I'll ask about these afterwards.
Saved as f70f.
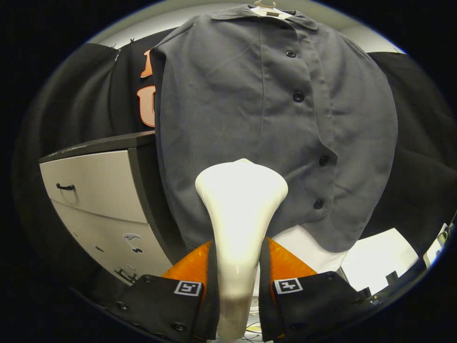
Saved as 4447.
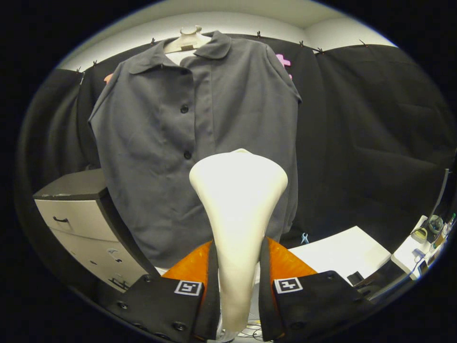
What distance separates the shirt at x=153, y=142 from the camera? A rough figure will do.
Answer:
0.28 metres
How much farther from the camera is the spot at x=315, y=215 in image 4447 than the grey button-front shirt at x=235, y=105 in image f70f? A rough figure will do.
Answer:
0.92 metres
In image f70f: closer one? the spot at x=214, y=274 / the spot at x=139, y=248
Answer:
The spot at x=214, y=274
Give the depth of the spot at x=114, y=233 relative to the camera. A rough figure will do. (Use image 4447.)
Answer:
0.30 metres
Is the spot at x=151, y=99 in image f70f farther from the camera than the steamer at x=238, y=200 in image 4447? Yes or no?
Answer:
Yes
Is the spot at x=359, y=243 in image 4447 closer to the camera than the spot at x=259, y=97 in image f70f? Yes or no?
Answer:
No
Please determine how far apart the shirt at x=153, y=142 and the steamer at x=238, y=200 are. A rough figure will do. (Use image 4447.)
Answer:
0.23 metres
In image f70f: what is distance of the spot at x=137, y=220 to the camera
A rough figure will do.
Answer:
0.25 metres
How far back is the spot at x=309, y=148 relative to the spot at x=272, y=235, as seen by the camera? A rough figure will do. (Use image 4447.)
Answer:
0.64 metres
